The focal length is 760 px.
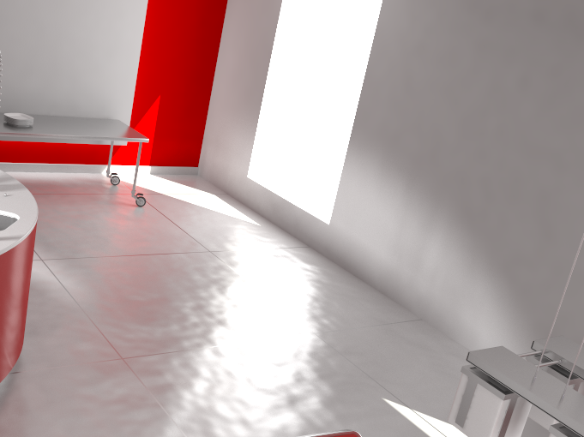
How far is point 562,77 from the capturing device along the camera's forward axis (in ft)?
16.8

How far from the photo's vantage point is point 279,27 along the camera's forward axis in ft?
24.9

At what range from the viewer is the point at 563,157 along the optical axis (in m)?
5.14

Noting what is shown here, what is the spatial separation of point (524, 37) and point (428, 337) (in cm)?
227

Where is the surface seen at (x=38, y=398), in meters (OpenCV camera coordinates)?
(-1.35, 0.96, 3.96)

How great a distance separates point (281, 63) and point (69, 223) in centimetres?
276

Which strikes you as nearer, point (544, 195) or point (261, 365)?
point (261, 365)

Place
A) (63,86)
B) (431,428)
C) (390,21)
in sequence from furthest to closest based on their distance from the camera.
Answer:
(63,86), (390,21), (431,428)

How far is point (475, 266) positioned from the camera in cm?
572

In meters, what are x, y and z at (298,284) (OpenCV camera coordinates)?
(0.05, 0.54, 6.29)

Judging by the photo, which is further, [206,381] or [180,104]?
[180,104]

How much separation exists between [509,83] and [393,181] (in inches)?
51.4

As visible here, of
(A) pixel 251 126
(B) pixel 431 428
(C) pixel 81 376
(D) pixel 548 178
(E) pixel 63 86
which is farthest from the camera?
(A) pixel 251 126

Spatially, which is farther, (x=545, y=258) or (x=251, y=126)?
(x=251, y=126)

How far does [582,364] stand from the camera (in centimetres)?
153

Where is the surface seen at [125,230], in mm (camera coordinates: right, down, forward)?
(-1463, 110, 6605)

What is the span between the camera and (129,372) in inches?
174

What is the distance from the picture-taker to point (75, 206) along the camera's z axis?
694 centimetres

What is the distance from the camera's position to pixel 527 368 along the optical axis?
4.79 feet

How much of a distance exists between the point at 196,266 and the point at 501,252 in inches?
92.6

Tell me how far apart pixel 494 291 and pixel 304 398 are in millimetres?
1799

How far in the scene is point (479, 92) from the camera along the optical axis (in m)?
5.66

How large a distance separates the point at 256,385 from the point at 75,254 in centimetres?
208
